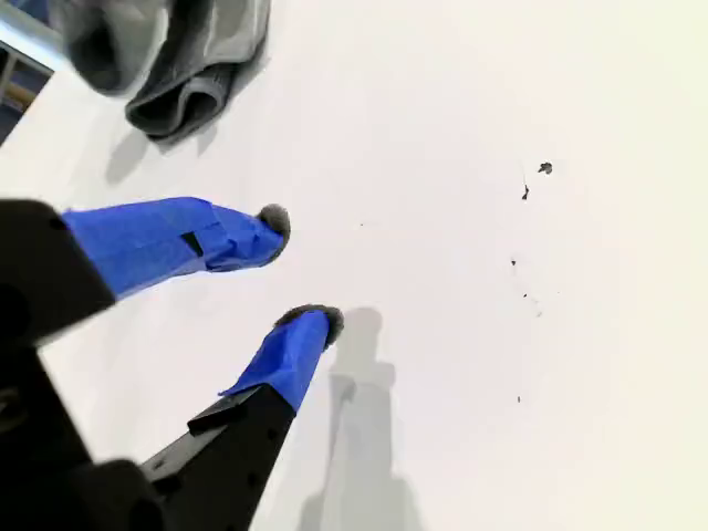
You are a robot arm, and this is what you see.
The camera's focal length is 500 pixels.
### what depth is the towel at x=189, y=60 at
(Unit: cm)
Looks like 28.7 cm.

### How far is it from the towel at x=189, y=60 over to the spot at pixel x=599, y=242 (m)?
Around 0.251 m, point to point.

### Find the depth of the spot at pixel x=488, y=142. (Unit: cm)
15.7 cm, roughly.

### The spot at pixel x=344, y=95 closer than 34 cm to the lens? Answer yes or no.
Yes

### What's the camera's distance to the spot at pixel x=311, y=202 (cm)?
It's roughly 20.6 cm from the lens.

